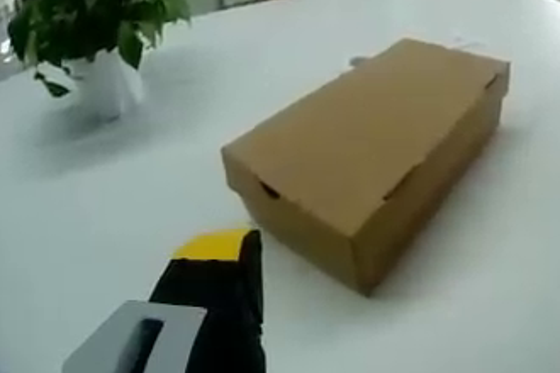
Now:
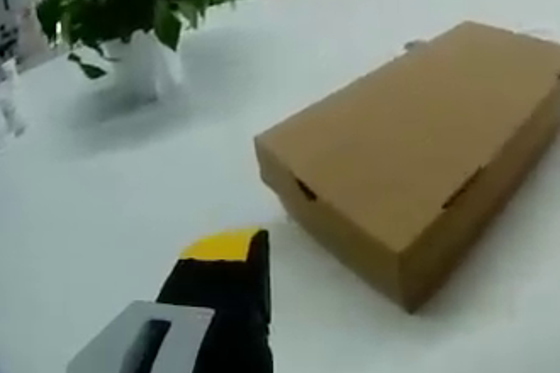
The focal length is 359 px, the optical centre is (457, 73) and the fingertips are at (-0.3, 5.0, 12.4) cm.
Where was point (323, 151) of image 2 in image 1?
[282, 158]
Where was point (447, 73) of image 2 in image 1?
[387, 88]
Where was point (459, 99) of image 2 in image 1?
[396, 110]
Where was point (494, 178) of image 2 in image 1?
[429, 176]
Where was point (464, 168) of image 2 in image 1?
[401, 166]
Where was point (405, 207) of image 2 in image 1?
[354, 201]
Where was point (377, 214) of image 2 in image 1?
[331, 207]
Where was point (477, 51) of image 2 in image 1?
[414, 66]
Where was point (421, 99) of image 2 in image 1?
[364, 111]
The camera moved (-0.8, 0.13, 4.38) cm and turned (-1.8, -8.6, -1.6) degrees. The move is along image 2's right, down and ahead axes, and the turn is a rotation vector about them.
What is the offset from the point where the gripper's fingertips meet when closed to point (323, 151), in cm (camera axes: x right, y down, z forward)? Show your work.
Match in image 1: (282, 158)
Lens distortion: too large to triangulate
Depth ≈ 23.2 cm
Right of the camera ≈ -9.3 cm
Down from the camera ≈ 5.4 cm
Offset = (right, down, depth) − fingertips = (-9.3, 5.4, 23.2) − (-0.3, 5.0, 12.4) = (-9.0, 0.4, 10.8) cm
Would the fingertips close on that exact spot? no
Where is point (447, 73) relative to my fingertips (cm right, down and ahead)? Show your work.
Match in image 1: (387, 88)
Lens distortion: small
Without the rotation = (387, 88) rotated by (1.8, 8.6, 1.6) degrees = (442, 75)
Shift in x = 442 − 447 = -5 px, too small to triangulate
Depth ≈ 33.0 cm
Right of the camera = (x − centre x) × depth ÷ focal length = (447 − 457) × 33.0 ÷ 359 = -0.9 cm
Down from the camera = (y − centre y) × depth ÷ focal length = (73 − 73) × 33.0 ÷ 359 = 0.0 cm
Offset = (right, down, depth) − fingertips = (-0.9, 0.0, 33.0) − (-0.3, 5.0, 12.4) = (-0.6, -5.0, 20.6) cm
Would the fingertips close on that exact spot? no
